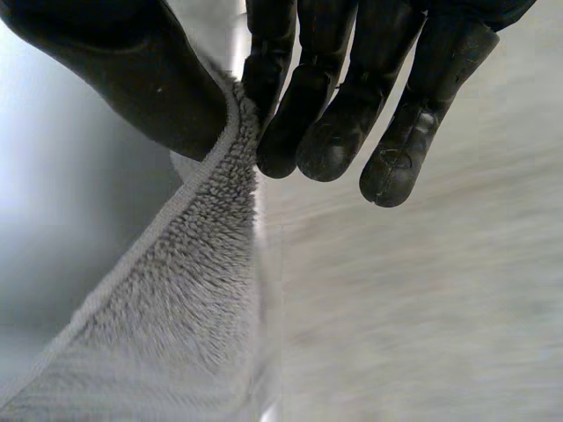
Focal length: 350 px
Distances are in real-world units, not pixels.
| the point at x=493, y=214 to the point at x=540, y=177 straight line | 82 millimeters |
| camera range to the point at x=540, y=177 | 490 millimeters |
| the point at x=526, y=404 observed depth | 418 millimeters |
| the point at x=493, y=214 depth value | 500 millimeters |
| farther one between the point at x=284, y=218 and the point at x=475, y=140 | the point at x=284, y=218 |
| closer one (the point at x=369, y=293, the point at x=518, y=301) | the point at x=518, y=301 |
